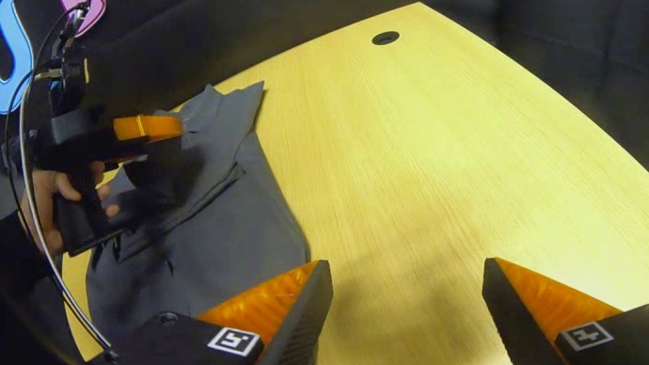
If I'm looking through this camera, how far away is the surface at (485, 72)? 340 mm
The surface at (644, 41) — depth? 216 mm
So how far away from us is the surface at (208, 226) in this picture? 378 mm
Depth-wise, the surface at (394, 164) or the surface at (534, 22): which comes first? The surface at (394, 164)
quick q: the surface at (508, 275) under 80 mm from the cam? Nope
What depth would a depth sensor at the camera report for the surface at (539, 218)? 214 mm
